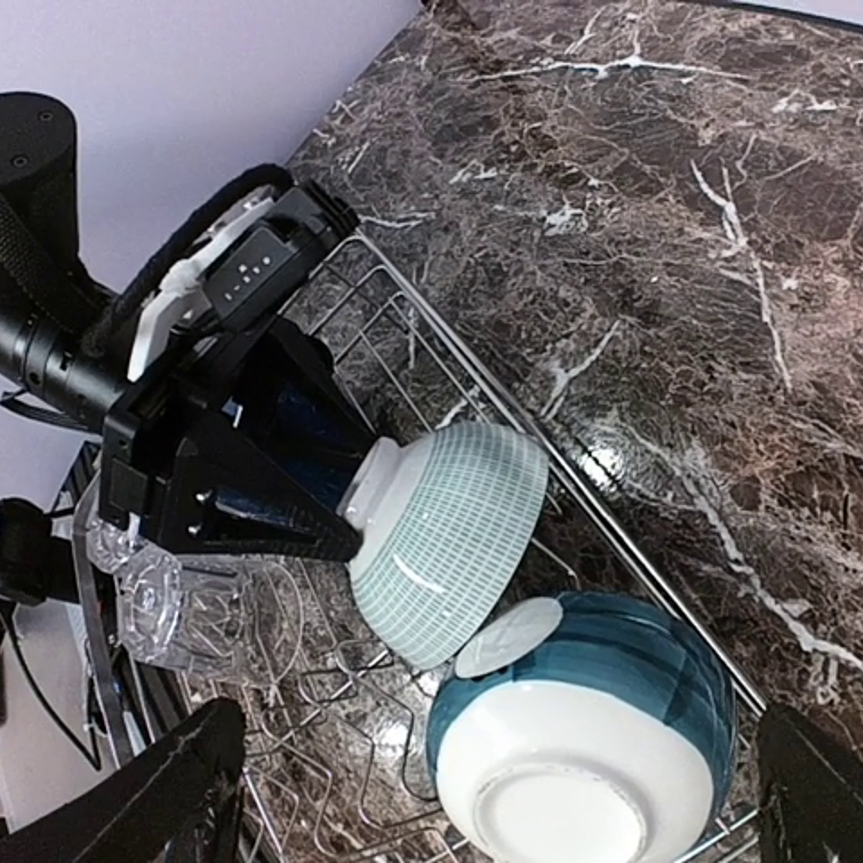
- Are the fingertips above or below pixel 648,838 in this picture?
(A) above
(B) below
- A
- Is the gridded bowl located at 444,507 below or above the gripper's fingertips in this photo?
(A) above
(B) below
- A
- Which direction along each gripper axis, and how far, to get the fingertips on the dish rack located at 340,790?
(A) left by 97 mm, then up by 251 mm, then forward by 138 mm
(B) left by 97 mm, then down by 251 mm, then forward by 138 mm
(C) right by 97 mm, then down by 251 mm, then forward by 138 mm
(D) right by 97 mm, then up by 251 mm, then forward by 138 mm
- B
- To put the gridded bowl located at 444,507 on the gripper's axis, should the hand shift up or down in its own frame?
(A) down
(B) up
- A
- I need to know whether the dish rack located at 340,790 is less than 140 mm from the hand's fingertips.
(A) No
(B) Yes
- A
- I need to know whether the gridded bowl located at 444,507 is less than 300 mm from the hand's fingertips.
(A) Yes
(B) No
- A
